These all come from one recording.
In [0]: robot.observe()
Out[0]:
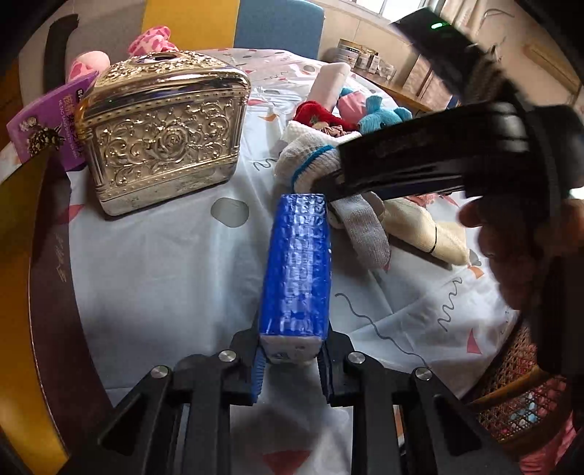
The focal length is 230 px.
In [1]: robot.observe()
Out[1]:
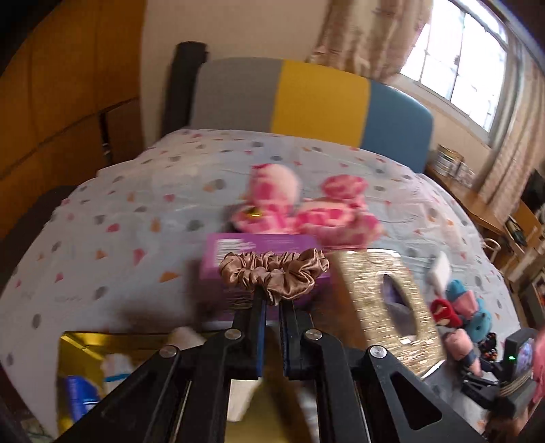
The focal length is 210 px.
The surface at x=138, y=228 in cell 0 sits 14cm from the camera.
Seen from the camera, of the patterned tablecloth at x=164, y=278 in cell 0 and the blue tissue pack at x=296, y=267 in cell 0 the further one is the patterned tablecloth.
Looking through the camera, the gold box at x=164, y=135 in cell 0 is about 11cm away.
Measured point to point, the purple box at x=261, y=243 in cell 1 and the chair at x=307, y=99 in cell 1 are 77cm apart.
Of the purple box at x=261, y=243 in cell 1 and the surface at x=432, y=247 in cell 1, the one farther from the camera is the surface at x=432, y=247 in cell 1.
